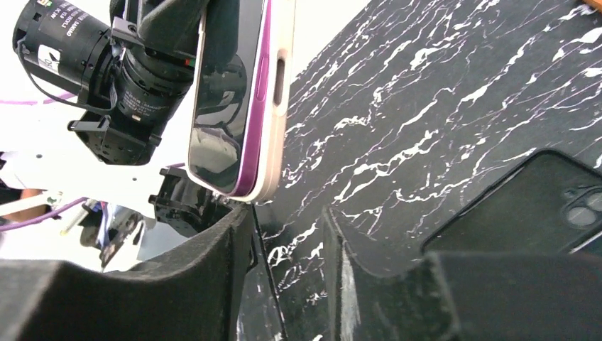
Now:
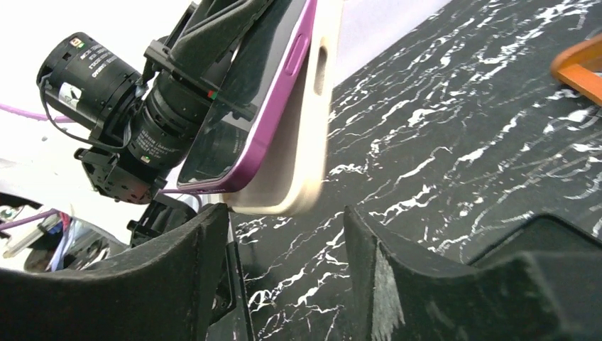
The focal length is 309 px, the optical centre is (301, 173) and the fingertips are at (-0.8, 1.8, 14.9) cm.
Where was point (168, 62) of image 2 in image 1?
[138, 40]
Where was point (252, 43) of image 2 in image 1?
[219, 12]
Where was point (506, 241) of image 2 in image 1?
[506, 180]
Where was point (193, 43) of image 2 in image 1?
[158, 22]
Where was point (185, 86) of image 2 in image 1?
[161, 60]
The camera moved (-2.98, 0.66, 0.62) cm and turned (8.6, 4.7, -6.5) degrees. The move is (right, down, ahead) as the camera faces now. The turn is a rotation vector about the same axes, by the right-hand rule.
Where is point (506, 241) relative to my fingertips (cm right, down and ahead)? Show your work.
Same point in image 1: (506, 180)
Lens distortion: small
Without the rotation = (506, 180) rotated by (-8.6, -4.7, 6.5) degrees = (470, 247)
Parallax in x = 470 - 506 = -36 px
Pixels from centre = 470 - 301 = 169 px
Depth = (focal length × move right - pixels from centre × move ahead) / parallax = (309 × (-2.98) - 169 × 0.62) / (-36) = (-920.82 - 104.78) / (-36) = -1025.6 / (-36) = 28.5 cm
Right of the camera ≈ 19.1 cm
Down from the camera ≈ 6.3 cm
From the fingertips = (right, down, depth) - fingertips = (19.1, 6.3, 28.5) - (-0.8, 1.8, 14.9) = (19.9, 4.5, 13.6) cm
Between the fingers? no
